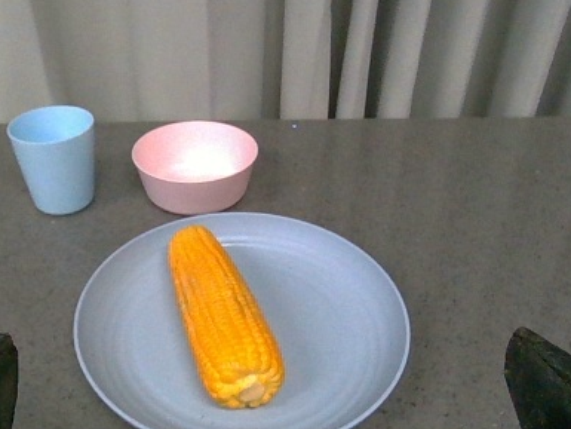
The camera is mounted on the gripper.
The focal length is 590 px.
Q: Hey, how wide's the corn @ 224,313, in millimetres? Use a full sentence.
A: Width-wise, the corn @ 224,313 comes in at 49 millimetres.
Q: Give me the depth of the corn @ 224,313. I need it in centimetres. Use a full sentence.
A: The corn @ 224,313 sits 37.3 centimetres from the camera.
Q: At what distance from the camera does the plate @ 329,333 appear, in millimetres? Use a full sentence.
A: The plate @ 329,333 has a depth from the camera of 416 millimetres.
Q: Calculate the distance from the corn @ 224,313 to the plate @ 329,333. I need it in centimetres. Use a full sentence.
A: The real-world distance between the corn @ 224,313 and the plate @ 329,333 is approximately 8.9 centimetres.
